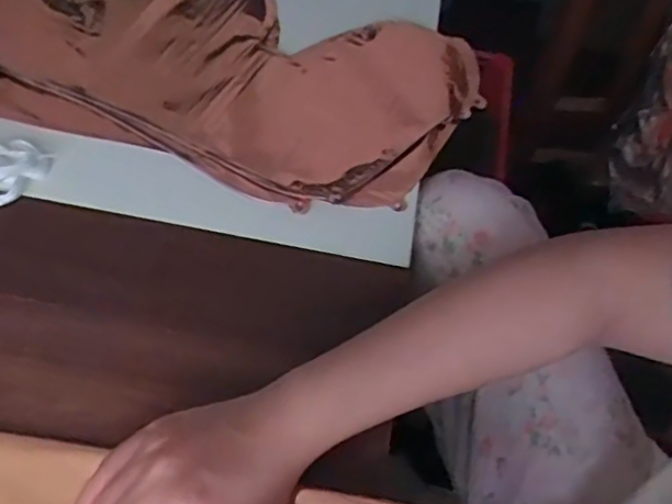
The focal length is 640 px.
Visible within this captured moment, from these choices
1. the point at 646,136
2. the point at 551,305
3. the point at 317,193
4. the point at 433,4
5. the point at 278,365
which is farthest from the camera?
the point at 646,136

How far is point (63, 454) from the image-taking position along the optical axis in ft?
1.153

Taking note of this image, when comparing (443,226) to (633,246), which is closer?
(633,246)

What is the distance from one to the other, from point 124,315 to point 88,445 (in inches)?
3.09

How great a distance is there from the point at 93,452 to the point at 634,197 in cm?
77.4

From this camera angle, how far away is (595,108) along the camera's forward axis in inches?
39.77

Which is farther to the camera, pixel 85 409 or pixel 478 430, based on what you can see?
pixel 478 430

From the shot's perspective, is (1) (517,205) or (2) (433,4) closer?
(1) (517,205)

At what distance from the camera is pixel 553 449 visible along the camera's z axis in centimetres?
46.9

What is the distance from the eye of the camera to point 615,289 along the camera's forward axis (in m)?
0.354

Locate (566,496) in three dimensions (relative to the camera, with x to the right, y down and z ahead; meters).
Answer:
(0.170, 0.181, 0.484)

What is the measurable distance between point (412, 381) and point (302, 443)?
69mm

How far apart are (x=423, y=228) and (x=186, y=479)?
24.9 centimetres

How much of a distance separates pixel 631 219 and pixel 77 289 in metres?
0.748

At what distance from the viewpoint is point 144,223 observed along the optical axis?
17.08 inches

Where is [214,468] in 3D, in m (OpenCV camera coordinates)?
(-0.057, 0.101, 0.304)

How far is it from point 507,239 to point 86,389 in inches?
11.43

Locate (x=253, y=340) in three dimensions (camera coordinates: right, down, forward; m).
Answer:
(-0.052, 0.055, 0.399)

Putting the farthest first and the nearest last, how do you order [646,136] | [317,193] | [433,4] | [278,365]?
[646,136] → [433,4] → [317,193] → [278,365]

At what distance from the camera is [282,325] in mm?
404

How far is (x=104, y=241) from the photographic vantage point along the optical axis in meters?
0.421

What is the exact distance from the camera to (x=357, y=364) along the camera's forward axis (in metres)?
0.354

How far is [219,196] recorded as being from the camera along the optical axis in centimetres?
45.5
